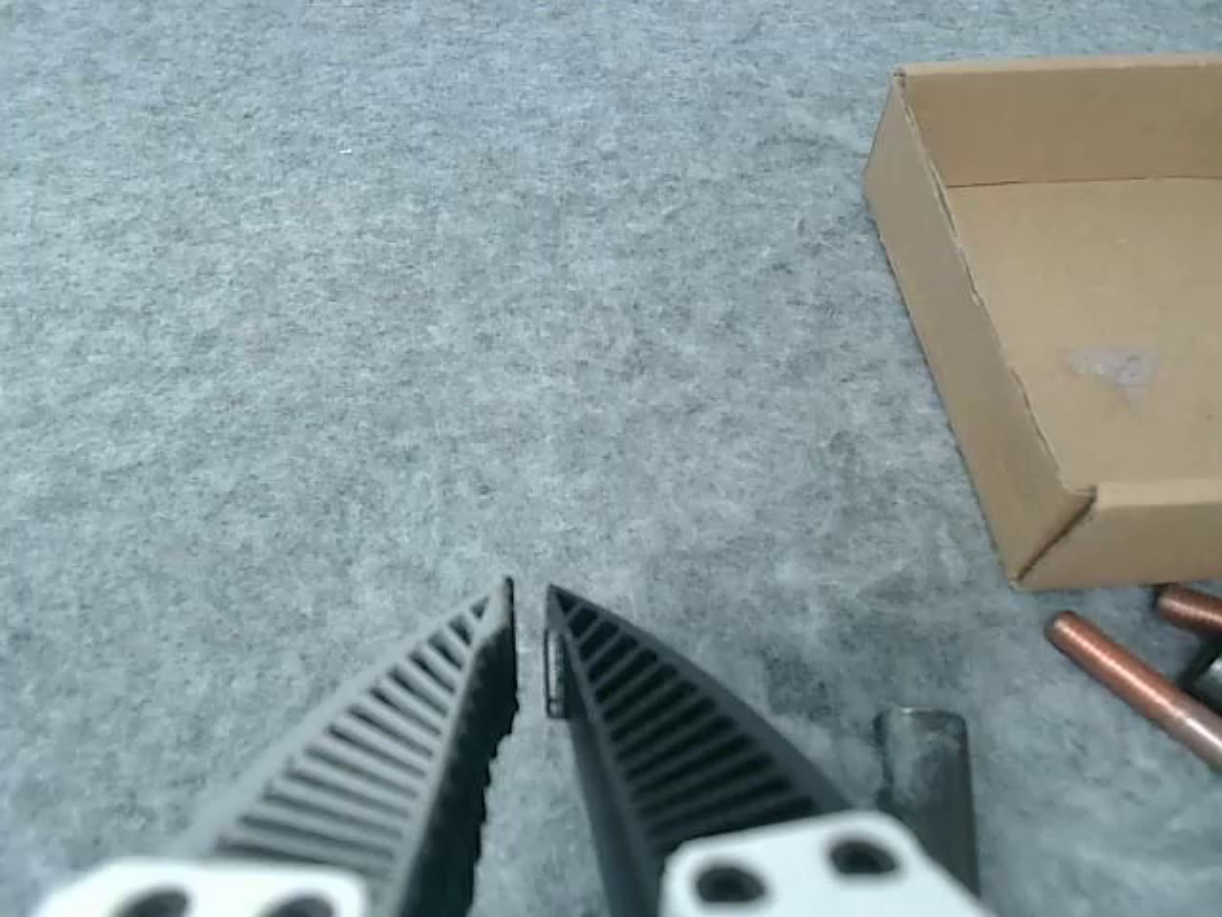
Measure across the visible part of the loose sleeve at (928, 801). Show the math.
True size ≈ 1.9 cm
Opposite edges: (873, 805), (972, 799)
Size in pixels = √((972 − 873)² + (805 − 799)²) = 99 px
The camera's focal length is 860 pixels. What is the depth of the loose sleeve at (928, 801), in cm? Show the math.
Depth = focal length × true size ÷ size in pixels = 860 × 1.9 ÷ 99 = 16.5 cm
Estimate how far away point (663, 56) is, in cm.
29.3
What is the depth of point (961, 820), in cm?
16.8
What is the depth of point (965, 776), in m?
0.172
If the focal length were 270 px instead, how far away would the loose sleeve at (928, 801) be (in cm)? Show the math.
Depth = focal length × true size ÷ size in pixels = 270 × 1.9 ÷ 99 = 5.2 cm
